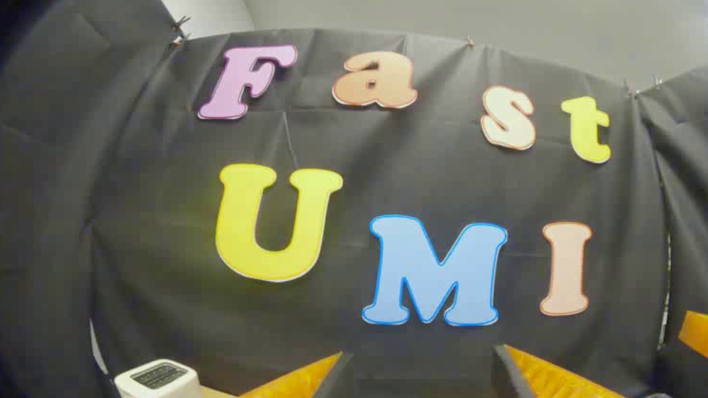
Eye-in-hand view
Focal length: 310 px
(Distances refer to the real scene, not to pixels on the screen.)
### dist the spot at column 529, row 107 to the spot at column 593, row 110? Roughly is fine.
284 mm

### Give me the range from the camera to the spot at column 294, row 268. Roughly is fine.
729 mm

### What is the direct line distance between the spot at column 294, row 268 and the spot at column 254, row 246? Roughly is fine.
124 mm

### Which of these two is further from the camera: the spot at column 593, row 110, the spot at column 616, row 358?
the spot at column 593, row 110

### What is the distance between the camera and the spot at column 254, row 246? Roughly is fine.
745 mm

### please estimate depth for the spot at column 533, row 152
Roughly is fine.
769 mm

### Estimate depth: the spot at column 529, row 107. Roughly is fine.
798 mm

